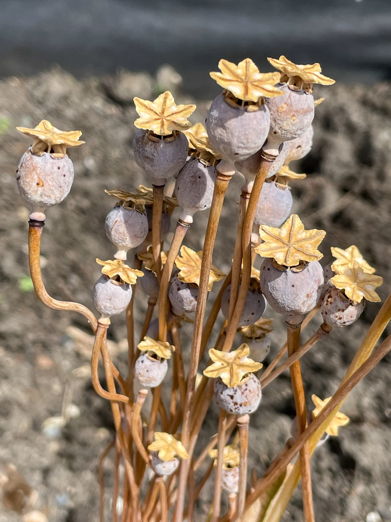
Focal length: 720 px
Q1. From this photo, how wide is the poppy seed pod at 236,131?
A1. 0.02 m

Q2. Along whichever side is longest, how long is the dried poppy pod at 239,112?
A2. 0.04 m

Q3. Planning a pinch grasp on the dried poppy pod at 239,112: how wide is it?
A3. 0.02 m

